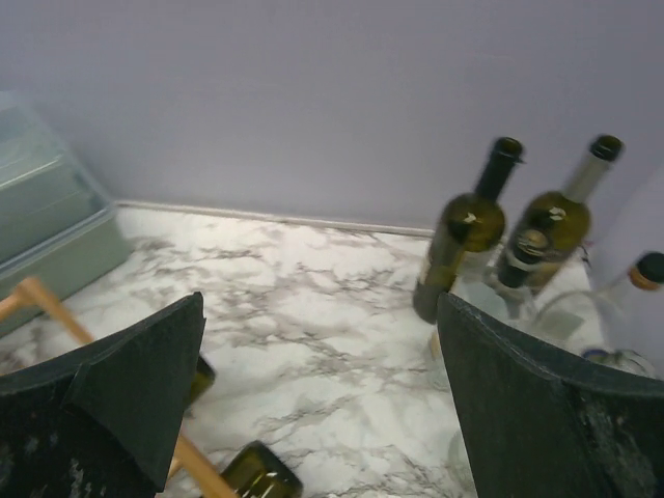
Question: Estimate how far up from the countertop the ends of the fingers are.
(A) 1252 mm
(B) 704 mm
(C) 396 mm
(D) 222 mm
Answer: C

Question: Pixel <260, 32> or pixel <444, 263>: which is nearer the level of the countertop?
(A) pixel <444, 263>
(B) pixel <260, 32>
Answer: A

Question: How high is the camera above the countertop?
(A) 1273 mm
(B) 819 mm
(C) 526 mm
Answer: C

